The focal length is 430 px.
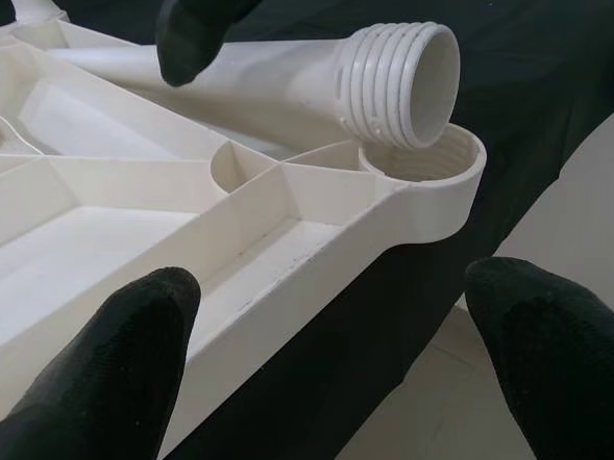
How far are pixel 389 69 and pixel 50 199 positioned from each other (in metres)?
0.182

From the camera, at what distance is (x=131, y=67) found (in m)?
0.272

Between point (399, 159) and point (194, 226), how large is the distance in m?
0.099

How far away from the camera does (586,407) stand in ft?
0.214

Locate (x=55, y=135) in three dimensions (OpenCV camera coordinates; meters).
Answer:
(-0.168, -0.063, 0.283)

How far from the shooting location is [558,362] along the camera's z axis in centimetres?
7.1

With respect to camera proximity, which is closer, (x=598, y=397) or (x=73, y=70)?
(x=598, y=397)

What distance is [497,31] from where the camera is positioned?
39.0 centimetres

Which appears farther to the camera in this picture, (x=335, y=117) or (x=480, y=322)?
(x=335, y=117)

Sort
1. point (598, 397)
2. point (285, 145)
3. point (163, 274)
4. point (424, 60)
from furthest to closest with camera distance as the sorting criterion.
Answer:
1. point (285, 145)
2. point (424, 60)
3. point (163, 274)
4. point (598, 397)

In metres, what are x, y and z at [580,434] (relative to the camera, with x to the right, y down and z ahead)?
(0.042, 0.032, 0.066)

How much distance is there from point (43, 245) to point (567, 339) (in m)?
0.221

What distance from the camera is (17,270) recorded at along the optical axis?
0.646ft

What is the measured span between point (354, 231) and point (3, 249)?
0.177m

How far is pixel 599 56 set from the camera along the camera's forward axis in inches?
14.90

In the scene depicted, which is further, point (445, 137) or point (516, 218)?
point (516, 218)

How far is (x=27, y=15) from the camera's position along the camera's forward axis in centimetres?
42.4

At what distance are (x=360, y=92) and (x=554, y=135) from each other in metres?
0.237

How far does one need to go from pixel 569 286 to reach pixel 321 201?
11.9cm

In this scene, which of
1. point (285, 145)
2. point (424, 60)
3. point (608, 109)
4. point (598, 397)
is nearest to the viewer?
point (598, 397)

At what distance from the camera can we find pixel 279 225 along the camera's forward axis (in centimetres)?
19.5

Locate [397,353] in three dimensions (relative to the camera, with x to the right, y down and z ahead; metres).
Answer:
(0.047, 0.064, 0.221)

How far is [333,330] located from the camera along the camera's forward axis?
0.173 meters
